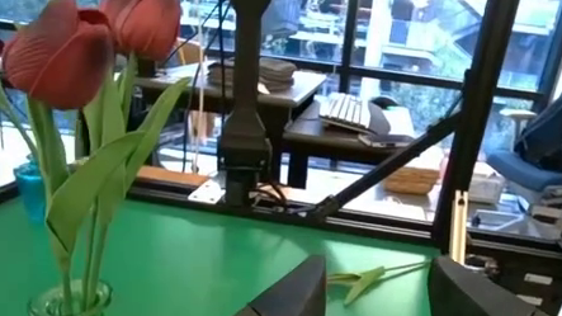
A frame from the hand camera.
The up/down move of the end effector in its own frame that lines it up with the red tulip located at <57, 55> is 0.058 m up.
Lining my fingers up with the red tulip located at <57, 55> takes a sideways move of 0.125 m left.
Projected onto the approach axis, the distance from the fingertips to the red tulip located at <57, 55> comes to 0.082 m.
